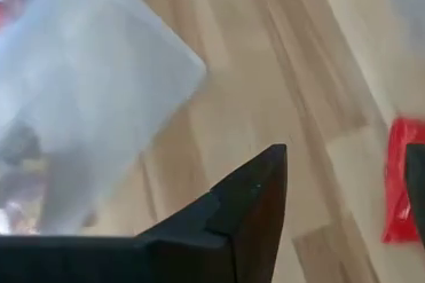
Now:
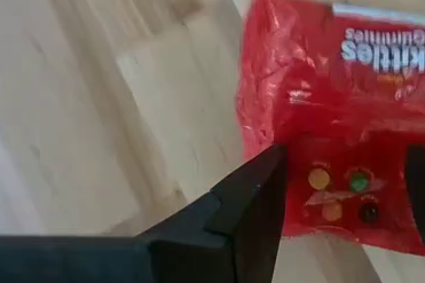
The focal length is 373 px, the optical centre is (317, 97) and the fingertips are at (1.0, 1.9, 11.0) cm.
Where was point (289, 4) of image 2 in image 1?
[413, 123]
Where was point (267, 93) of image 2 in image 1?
[402, 167]
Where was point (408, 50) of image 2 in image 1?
out of view
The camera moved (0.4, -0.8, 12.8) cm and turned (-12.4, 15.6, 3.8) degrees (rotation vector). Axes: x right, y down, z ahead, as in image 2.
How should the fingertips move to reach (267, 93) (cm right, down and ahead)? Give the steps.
Match in image 1: (402, 167)
Lens distortion: small
Corrected for the turn = (402, 167) rotated by (12.4, -15.6, -3.8) degrees = (300, 82)
Shift in x = 300 - 267 = 33 px
Pixels from centre = 300 - 317 = -17 px
Depth = (focal length × move right - pixels from centre × move ahead) / shift = (373 × 0.4 - (-17) × 12.8) / 33 = (149.2 - (-217.6)) / 33 = 366.8 / 33 = 11.1 cm
Right of the camera = (x - centre x) × depth / focal length = (267 - 317) × 11.1 / 373 = -1.5 cm
Down from the camera = (y - centre y) × depth / focal length = (93 - 97) × 11.1 / 373 = -0.1 cm
From the fingertips = (right, down, depth) - fingertips = (-1.5, -0.1, 11.1) - (1.0, 1.9, 11.0) = (-2.5, -2.0, 0.1) cm
Would the fingertips close on that exact spot? no
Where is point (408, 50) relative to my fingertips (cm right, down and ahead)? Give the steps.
Match in image 1: out of view, so can't triangulate
Depth by eye ≈ 11.3 cm
Right of the camera = (x - centre x) × depth / focal length = (408 - 317) × 11.3 / 373 = 2.8 cm
Down from the camera = (y - centre y) × depth / focal length = (50 - 97) × 11.3 / 373 = -1.4 cm
From the fingertips = (right, down, depth) - fingertips = (2.8, -1.4, 11.3) - (1.0, 1.9, 11.0) = (1.8, -3.3, 0.3) cm
Would the fingertips close on that exact spot? no
